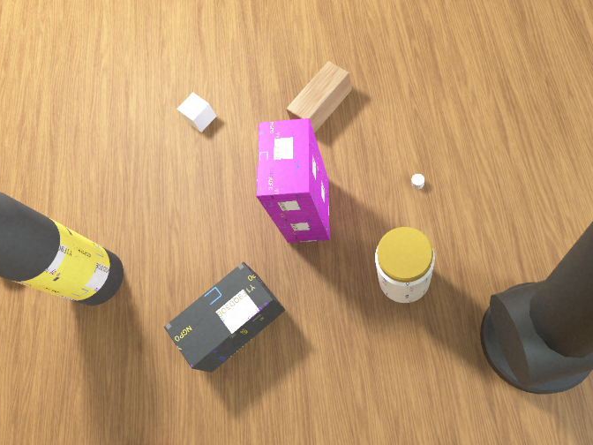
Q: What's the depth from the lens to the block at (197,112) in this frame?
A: ~82.0 cm
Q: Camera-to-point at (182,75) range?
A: ~90.2 cm
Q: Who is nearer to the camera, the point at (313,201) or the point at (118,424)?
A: the point at (313,201)
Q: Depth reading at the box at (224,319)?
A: ~65.3 cm
